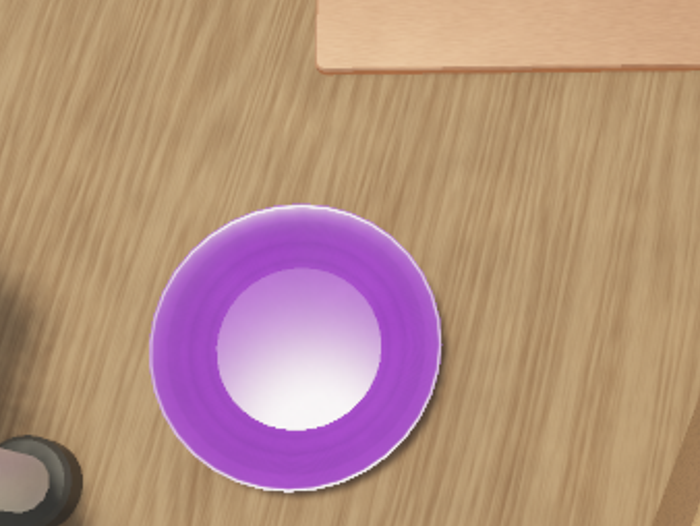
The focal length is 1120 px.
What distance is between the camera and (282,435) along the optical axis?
90.1 cm

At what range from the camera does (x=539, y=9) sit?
0.970m

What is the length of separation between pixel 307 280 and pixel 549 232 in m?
0.206

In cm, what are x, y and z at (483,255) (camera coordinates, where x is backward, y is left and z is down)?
(-93.0, -11.1, -0.6)

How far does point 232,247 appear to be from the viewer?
3.068ft

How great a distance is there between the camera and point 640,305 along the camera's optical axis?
2.971 feet

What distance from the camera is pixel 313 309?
92.8 centimetres

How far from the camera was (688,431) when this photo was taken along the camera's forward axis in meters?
0.864

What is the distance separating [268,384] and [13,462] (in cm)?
20.0

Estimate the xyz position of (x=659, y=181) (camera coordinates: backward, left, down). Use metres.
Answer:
(-0.931, -0.263, -0.070)

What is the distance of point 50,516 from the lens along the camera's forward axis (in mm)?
876

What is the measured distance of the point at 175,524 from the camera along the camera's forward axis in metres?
0.898

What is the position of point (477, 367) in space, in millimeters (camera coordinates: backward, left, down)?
(-906, -103, 85)

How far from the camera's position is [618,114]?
0.950m
